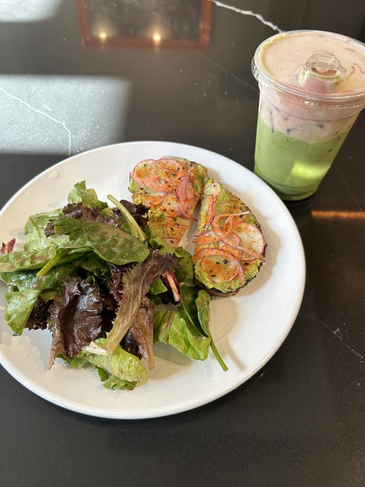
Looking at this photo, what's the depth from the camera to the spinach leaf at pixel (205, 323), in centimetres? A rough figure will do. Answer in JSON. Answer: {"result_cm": 43}
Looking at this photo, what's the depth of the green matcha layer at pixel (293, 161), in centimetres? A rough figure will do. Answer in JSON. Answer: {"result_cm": 49}
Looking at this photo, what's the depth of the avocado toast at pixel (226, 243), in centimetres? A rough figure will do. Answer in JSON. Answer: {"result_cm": 48}
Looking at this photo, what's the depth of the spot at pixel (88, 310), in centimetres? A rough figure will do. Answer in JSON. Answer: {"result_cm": 41}
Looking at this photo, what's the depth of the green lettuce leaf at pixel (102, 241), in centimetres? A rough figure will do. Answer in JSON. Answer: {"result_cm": 41}
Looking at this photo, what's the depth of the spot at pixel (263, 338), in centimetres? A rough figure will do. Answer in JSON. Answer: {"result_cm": 43}
